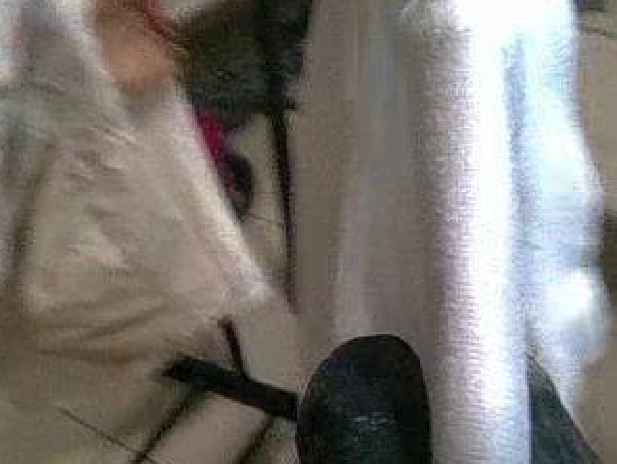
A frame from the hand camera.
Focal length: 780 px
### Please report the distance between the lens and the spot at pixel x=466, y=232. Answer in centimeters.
6

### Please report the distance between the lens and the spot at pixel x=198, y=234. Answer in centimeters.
81

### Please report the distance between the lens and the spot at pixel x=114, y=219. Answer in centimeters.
70

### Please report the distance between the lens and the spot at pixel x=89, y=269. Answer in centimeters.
71

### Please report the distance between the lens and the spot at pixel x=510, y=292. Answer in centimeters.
6

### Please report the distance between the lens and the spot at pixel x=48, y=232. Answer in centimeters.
71

